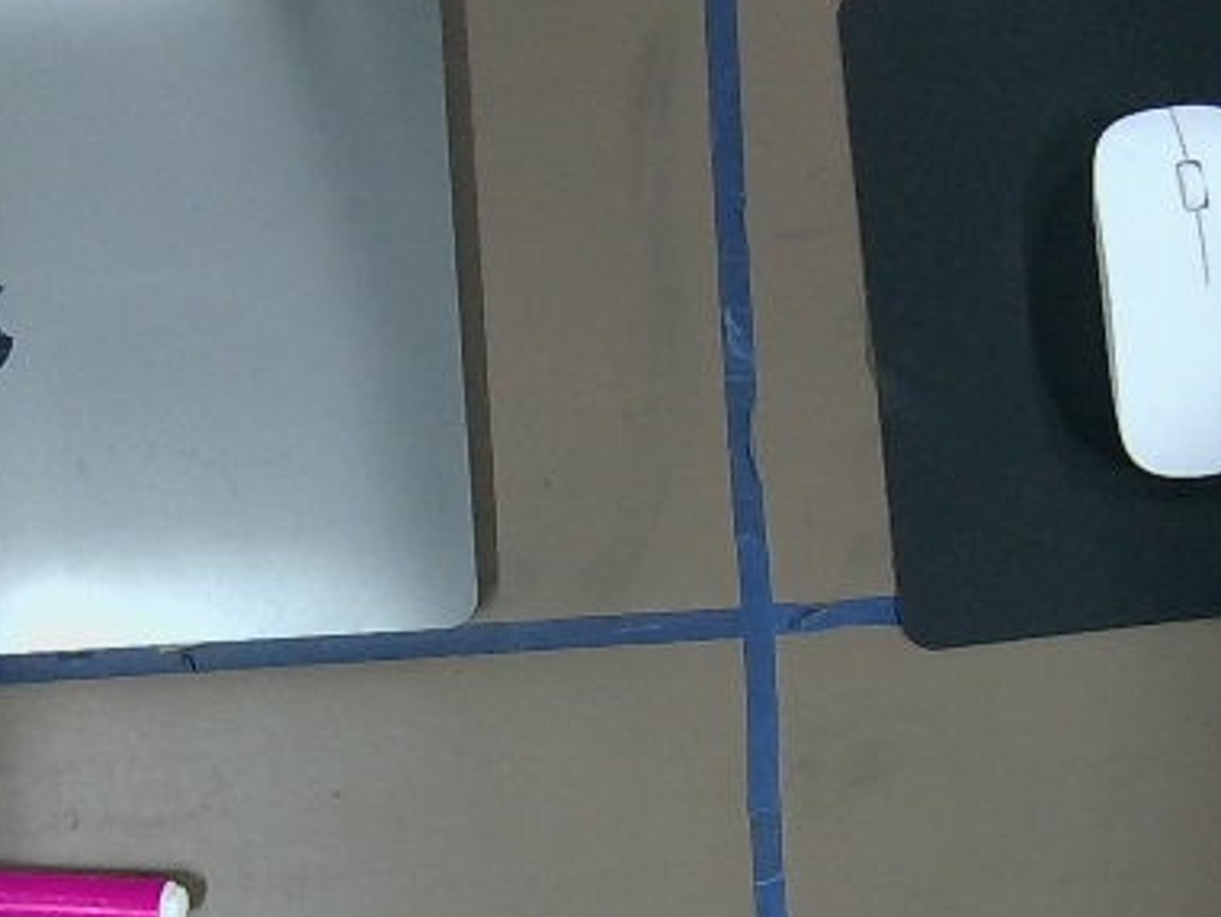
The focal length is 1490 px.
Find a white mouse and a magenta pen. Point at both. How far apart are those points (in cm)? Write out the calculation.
White mouse: at (1193, 206), depth ~ 43.8 cm
Magenta pen: at (152, 902), depth ~ 46.1 cm
Gap across the image ~ 37.7 cm
Depth gap = 46.1 - 43.8 = 2.3 cm
Distance = sqrt(gap across the image**2 + depth gap**2) = sqrt(37.7**2 + 2.3**2) = 37.8 cm
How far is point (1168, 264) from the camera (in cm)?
43.7
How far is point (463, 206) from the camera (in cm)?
45.2
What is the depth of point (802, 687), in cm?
47.1
